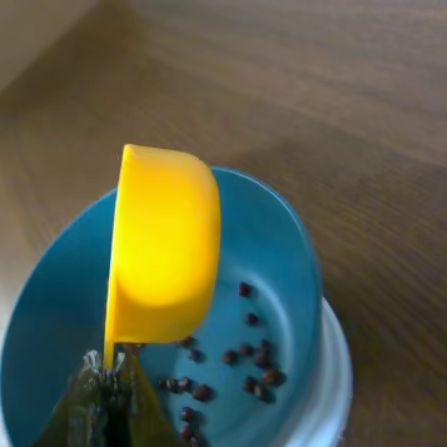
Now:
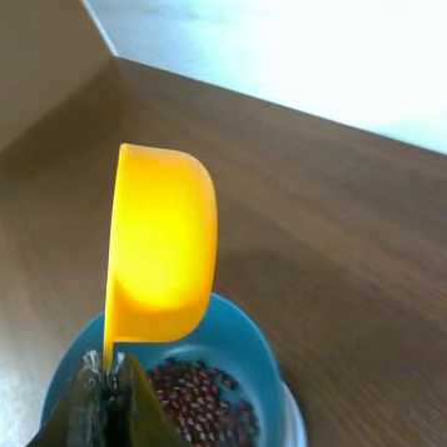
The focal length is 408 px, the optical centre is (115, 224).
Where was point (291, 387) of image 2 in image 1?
[330, 300]
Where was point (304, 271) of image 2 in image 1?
[344, 163]
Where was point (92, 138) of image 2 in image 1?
[94, 64]
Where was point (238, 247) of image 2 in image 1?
[259, 148]
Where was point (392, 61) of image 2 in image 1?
out of view
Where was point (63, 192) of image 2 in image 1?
[62, 122]
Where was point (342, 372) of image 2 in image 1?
[397, 276]
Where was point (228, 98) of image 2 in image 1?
out of view
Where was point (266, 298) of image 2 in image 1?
[294, 200]
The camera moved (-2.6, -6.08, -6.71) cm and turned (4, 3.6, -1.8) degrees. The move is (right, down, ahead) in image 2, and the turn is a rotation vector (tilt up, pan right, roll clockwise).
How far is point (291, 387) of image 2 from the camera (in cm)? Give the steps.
Same point in image 1: (330, 300)
Lens distortion: small
Without the rotation = (330, 300) rotated by (-4, -3.6, 1.8) degrees = (298, 333)
Disparity in y = 333 - 387 = -54 px
Pixels from centre = 333 - 224 = 109 px
Depth = (focal length * move down - pixels from centre * move ahead) / disparity = (408 * (-6.08) - 109 * (-6.71)) / (-54) = (-2480.64 - (-731.39)) / (-54) = -1749.25 / (-54) = 32.4 cm
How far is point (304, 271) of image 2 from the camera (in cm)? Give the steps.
Same point in image 1: (344, 163)
Lens distortion: small
Without the rotation = (344, 163) rotated by (-4, -3.6, 1.8) degrees = (311, 200)
Disparity in y = 200 - 271 = -71 px
Pixels from centre = 200 - 224 = -24 px
Depth = (focal length * move down - pixels from centre * move ahead) / disparity = (408 * (-6.08) - (-24) * (-6.71)) / (-71) = (-2480.64 - 161.04) / (-71) = -2641.68 / (-71) = 37.2 cm
